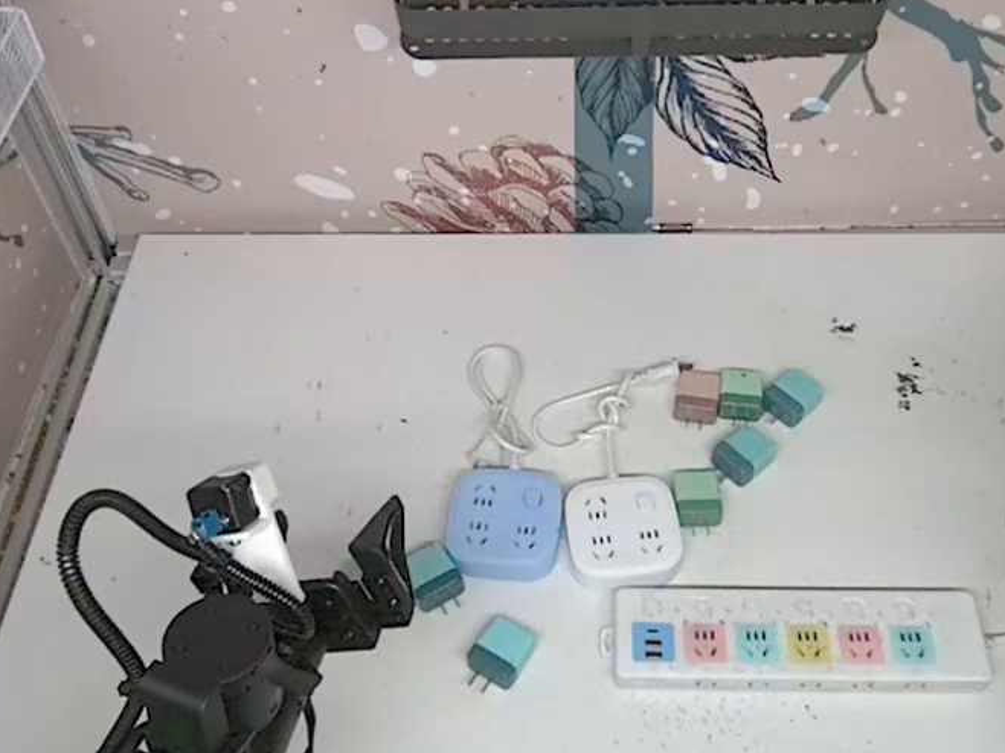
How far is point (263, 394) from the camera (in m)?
1.10
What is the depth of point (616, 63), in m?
1.12
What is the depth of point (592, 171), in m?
1.22
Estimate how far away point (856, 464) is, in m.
1.04
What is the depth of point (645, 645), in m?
0.90
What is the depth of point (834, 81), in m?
1.14
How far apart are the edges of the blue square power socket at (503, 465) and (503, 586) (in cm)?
10.7
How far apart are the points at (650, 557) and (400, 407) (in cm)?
29.7
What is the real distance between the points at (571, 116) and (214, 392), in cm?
46.1
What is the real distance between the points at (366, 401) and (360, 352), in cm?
5.8
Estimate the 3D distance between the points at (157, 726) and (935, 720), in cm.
60.1
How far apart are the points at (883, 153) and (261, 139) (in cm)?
67.1
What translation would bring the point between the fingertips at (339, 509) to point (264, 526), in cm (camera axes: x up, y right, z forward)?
0.7, -2.3, -10.9
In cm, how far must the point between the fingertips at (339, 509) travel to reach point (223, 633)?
20.1
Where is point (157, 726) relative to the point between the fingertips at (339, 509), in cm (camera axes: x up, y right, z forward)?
-8.1, -5.3, -20.7
